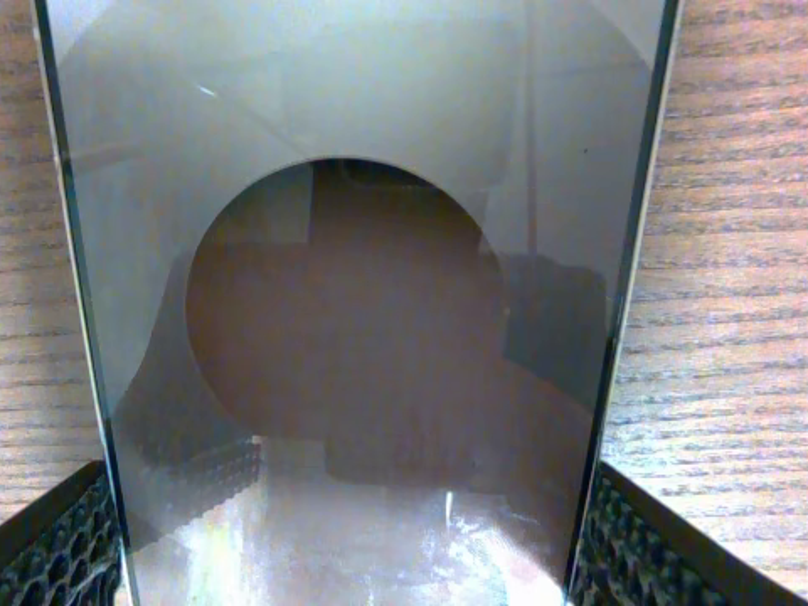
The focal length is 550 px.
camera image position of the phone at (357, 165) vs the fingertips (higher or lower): Higher.
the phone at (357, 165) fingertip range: 6 cm.
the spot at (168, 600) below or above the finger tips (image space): Below.
